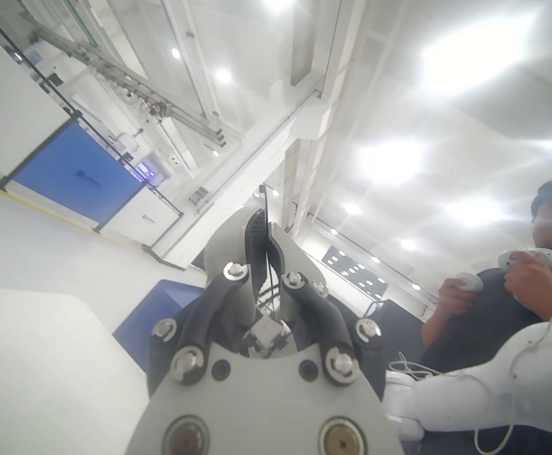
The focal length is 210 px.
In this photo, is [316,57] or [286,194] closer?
[316,57]

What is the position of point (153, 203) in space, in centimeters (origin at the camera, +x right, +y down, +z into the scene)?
(-217.1, -47.0, 387.6)

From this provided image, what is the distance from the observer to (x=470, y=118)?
2976 mm

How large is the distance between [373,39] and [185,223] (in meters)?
4.87

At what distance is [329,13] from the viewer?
3455mm

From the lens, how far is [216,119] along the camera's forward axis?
16.135 feet

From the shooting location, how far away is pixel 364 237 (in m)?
6.74

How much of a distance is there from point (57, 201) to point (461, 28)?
18.930 ft

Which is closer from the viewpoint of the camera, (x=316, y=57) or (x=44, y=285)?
(x=44, y=285)

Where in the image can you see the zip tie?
(265,202)

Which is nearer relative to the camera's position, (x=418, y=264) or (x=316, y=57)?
(x=316, y=57)

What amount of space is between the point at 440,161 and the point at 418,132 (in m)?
0.70

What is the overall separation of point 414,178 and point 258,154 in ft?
11.37

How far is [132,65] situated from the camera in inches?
172.67

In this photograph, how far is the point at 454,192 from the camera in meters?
3.92

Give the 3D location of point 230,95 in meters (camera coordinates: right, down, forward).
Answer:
(-0.892, -3.178, 4.881)

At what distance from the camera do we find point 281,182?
22.588 feet

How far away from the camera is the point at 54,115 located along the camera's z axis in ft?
6.99
